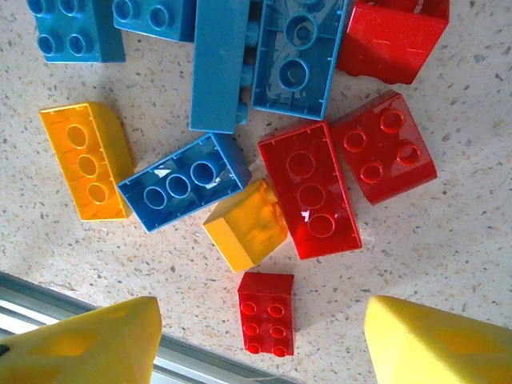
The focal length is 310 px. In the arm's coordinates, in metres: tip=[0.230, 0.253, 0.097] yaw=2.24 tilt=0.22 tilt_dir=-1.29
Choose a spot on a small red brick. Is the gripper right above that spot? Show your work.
Small red brick: at (266, 313)
Going straight down, the gripper lands at: (288, 218)
Gap right in the picture: about -0.013 m
Gap up in the picture: about -0.066 m
Picture right, in the arm's axes = (cos(yaw), sin(yaw)) = (cos(2.24), sin(2.24)) = (-0.620, 0.784)
Picture up, in the arm's axes = (-sin(yaw), cos(yaw)) = (-0.784, -0.620)
Move = gap right * picture right + gap up * picture up = -0.013 * (-0.620, 0.784) + (-0.066) * (-0.784, -0.620) = (0.060, 0.031) m
Target = tip + move = (0.230, 0.253) + (0.060, 0.031) = (0.290, 0.284) m
Length of the move = sqrt(0.060^2 + 0.031^2) = 0.068 m
Lined up (within 0.02 m)? 0.068 >= 0.02, so no
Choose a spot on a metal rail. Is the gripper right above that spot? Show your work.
Metal rail: at (201, 370)
Going straight down, the gripper lands at: (288, 218)
Gap right in the picture: about -0.072 m
Gap up in the picture: about -0.159 m
Picture right, in the arm's axes = (cos(yaw), sin(yaw)) = (cos(2.24), sin(2.24)) = (-0.620, 0.784)
Picture up, in the arm's axes = (-sin(yaw), cos(yaw)) = (-0.784, -0.620)
Move = gap right * picture right + gap up * picture up = -0.072 * (-0.620, 0.784) + (-0.159) * (-0.784, -0.620) = (0.169, 0.042) m
Target = tip + move = (0.230, 0.253) + (0.169, 0.042) = (0.399, 0.295) m
Length of the move = sqrt(0.169^2 + 0.042^2) = 0.174 m
Lined up (within 0.02 m)? 0.174 >= 0.02, so no
